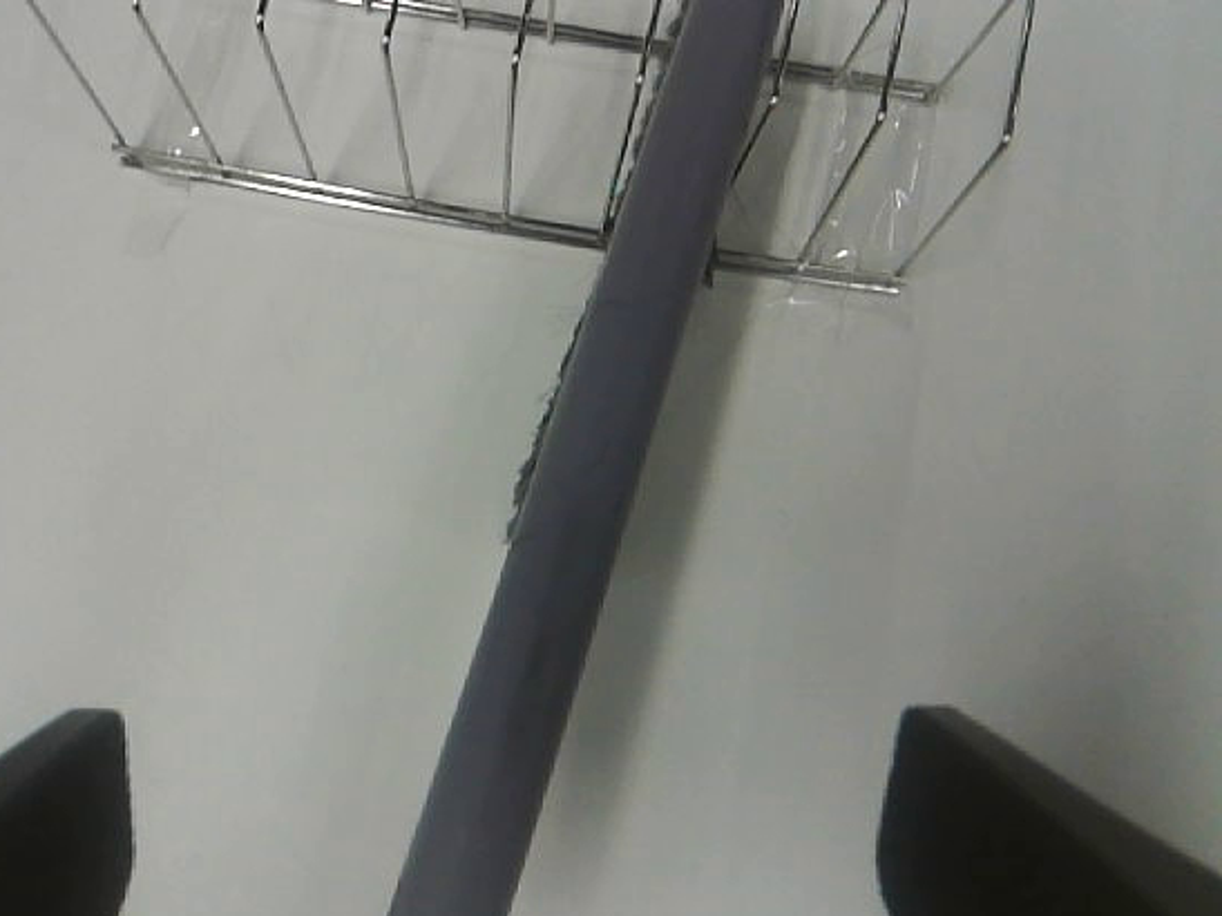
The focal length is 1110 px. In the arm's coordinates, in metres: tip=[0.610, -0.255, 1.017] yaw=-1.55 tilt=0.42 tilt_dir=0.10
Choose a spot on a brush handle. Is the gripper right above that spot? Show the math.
Brush handle: pixel (499, 749)
Where the gripper would land: (515, 657)
Error right in the picture: about -0.003 m
Error up in the picture: about -0.022 m
Picture right, in the arm's axes = (cos(yaw), sin(yaw)) = (cos(-1.55), sin(-1.55)) = (0.021, -1.000)
Picture up, in the arm's axes = (-sin(yaw), cos(yaw)) = (1.000, 0.021)
Move = error right * picture right + error up * picture up = -0.003 * (0.021, -1.000) + (-0.022) * (1.000, 0.021) = (-0.022, 0.003) m
Target = tip + move = (0.610, -0.255) + (-0.022, 0.003) = (0.588, -0.252) m
Distance to move = sqrt((-0.022)^2 + 0.003^2) = 0.022 m
Lined up (within 0.02 m)? 0.022 >= 0.02, so no
